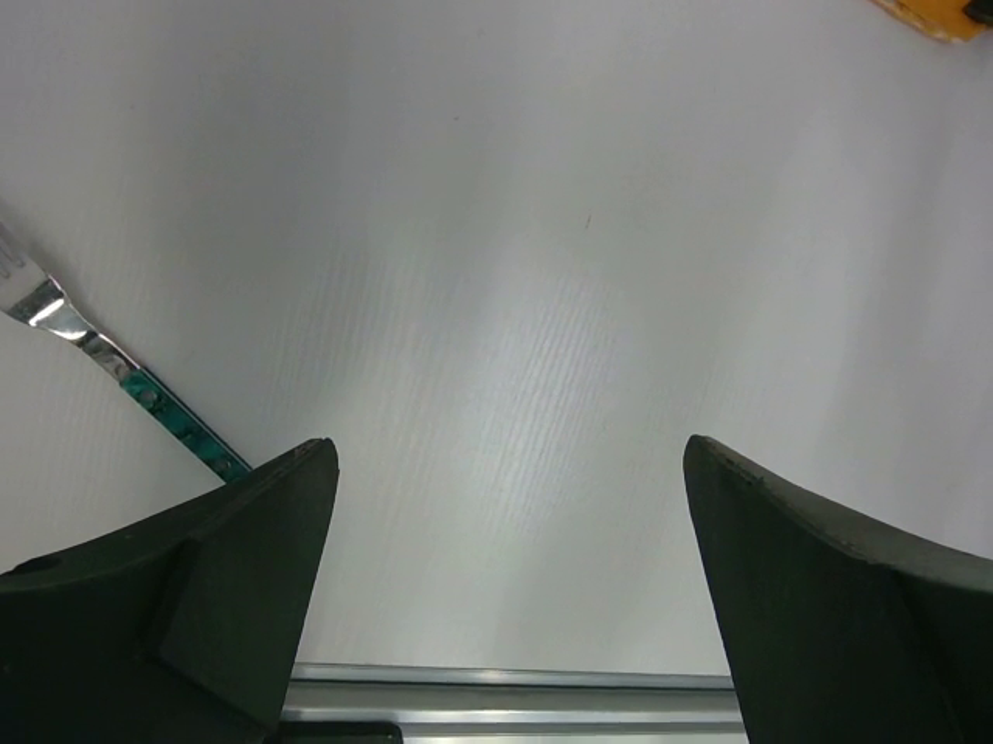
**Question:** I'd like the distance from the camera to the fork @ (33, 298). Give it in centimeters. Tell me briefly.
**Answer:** The distance from the camera to the fork @ (33, 298) is 24.9 cm.

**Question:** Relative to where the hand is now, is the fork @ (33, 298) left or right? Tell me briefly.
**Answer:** Aligning the TCP with the fork @ (33, 298) requires a shift to the left.

